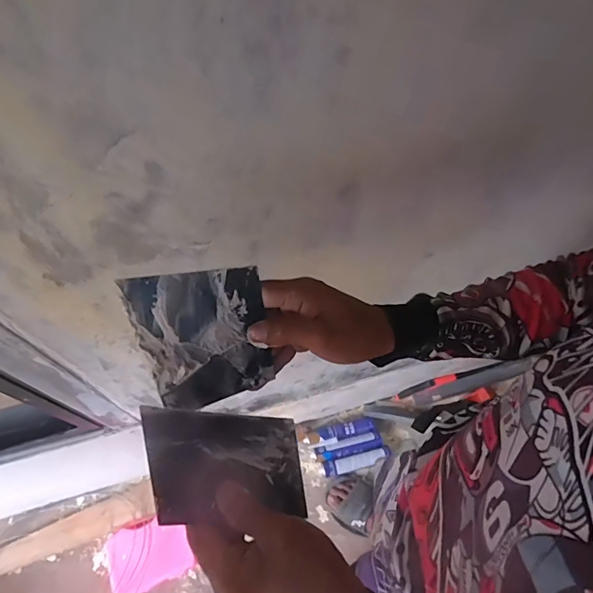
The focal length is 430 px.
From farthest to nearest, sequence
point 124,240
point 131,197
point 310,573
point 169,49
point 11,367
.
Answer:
point 11,367, point 124,240, point 131,197, point 310,573, point 169,49

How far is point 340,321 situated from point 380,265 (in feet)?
0.82

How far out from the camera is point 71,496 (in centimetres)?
125.8

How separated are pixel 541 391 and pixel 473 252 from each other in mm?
354

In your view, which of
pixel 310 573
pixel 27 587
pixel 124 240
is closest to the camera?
pixel 310 573

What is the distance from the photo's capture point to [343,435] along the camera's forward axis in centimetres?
132.8

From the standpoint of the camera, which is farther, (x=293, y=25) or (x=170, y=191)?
(x=170, y=191)

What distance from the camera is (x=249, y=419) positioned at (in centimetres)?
41.3

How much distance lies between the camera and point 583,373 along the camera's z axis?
262 millimetres

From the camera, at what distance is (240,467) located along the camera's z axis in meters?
0.37

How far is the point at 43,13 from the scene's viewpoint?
0.21 m

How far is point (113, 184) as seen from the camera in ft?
1.03

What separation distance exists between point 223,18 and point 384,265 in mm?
390

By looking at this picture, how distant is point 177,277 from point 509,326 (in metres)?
0.30

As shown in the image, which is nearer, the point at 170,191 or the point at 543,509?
the point at 543,509

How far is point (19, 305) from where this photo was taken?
16.06 inches

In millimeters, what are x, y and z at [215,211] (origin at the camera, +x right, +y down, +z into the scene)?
(-69, -73, 370)

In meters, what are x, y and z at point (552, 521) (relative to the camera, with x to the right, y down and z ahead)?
(0.150, 0.131, 0.248)

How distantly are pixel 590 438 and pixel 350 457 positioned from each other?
45.08 inches

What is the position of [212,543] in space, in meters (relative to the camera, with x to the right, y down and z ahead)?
(-0.059, 0.175, 0.308)

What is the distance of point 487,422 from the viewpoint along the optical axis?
0.36 meters

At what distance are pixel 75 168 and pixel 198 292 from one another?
117mm
